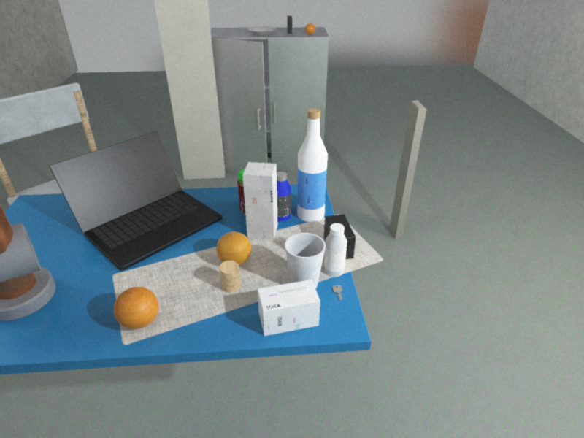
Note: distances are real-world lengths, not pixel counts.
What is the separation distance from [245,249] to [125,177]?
44.6 cm

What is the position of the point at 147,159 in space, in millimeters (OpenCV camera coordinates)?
(-415, -170, 1187)

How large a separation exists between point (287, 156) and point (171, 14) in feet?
3.607

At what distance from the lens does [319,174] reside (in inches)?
41.55

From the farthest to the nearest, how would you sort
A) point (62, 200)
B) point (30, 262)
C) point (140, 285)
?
point (62, 200), point (140, 285), point (30, 262)

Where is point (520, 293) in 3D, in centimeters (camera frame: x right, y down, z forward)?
(106.9, 35.0, 193.6)

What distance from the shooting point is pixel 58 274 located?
0.961 m

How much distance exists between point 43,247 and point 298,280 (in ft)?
2.170

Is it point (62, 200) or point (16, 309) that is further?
point (62, 200)

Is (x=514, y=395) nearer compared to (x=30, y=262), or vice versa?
(x=30, y=262)

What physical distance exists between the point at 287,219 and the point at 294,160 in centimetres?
177.5

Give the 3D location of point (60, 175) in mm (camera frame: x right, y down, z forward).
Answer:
(-583, -110, 1046)

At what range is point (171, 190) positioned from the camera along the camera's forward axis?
4.047 ft

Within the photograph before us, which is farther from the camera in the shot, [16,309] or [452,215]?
[452,215]

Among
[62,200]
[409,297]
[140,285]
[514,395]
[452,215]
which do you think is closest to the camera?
[140,285]

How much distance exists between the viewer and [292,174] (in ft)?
9.438

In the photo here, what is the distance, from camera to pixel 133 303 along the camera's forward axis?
789mm

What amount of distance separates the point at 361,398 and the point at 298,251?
2.787 feet

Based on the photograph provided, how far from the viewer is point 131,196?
45.56 inches

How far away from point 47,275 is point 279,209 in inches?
22.16

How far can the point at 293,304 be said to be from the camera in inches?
31.05

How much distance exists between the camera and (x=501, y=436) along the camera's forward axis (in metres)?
1.391

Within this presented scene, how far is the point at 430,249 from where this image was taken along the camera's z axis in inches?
86.84
